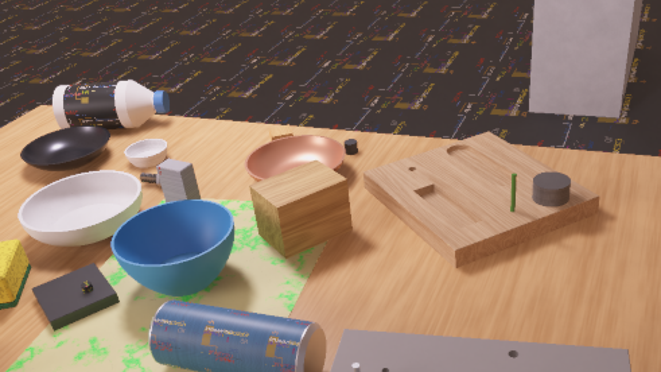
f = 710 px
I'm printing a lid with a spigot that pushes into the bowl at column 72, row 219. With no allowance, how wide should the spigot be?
123 mm
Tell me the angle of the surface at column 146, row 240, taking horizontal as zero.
65°
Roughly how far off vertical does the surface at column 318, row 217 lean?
0°
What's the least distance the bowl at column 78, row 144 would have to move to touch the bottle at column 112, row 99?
13 mm
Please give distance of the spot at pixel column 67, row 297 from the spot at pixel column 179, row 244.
116 mm
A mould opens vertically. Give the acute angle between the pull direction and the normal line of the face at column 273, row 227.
89°
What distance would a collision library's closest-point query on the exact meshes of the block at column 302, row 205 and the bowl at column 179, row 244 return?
34 mm
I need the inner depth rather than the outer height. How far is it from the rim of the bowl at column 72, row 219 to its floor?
31 mm
